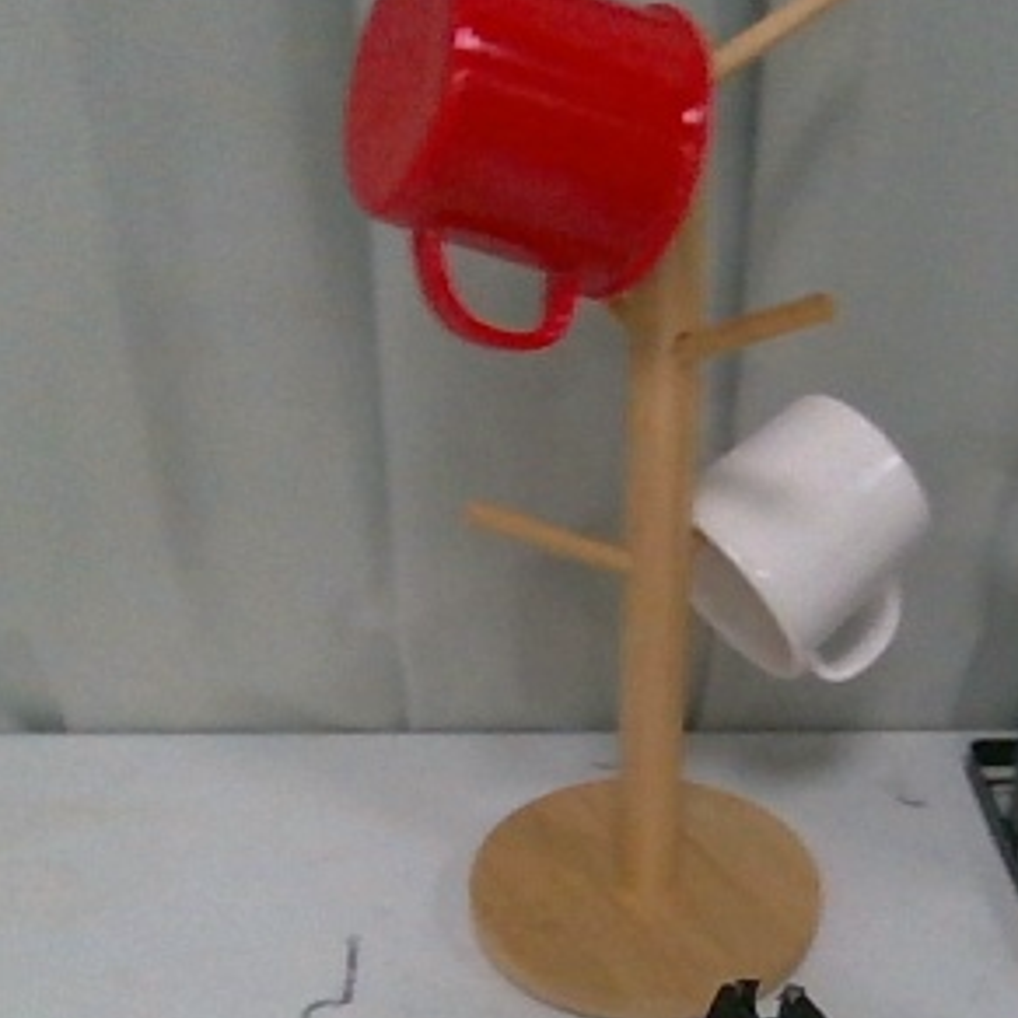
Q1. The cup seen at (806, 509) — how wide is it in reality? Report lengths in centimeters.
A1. 8.8

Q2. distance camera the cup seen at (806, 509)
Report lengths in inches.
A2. 17.0

